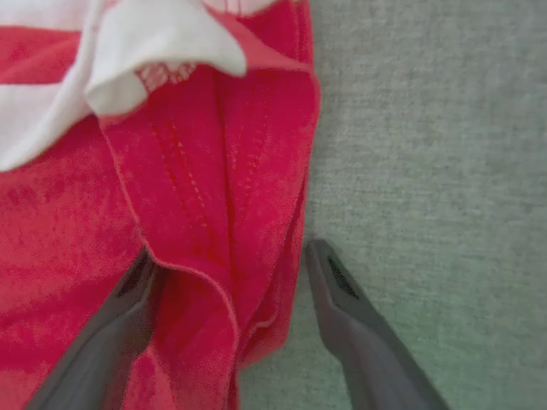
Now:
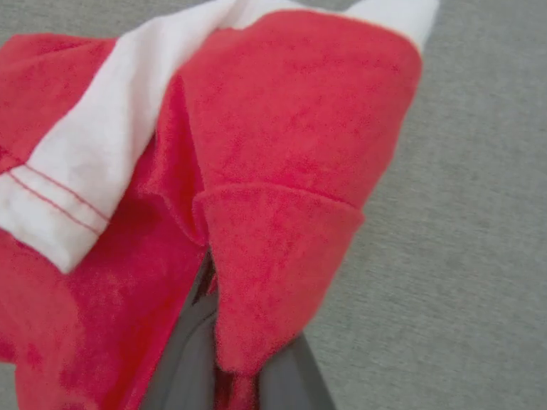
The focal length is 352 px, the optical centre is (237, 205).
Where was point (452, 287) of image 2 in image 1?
out of view
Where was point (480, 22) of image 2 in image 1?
out of view
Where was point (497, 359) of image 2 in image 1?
out of view
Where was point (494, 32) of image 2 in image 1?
out of view
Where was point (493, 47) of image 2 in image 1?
out of view
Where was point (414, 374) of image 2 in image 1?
out of view
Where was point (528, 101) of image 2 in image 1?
out of view
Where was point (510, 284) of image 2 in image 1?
out of view
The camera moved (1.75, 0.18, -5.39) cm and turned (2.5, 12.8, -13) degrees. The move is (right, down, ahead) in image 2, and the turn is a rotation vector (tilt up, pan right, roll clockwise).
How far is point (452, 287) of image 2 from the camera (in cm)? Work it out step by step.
In image 1: out of view, so can't triangulate
Depth by eye ≈ 15.1 cm
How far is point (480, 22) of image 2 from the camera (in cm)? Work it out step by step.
In image 1: out of view, so can't triangulate
Depth by eye ≈ 16.2 cm
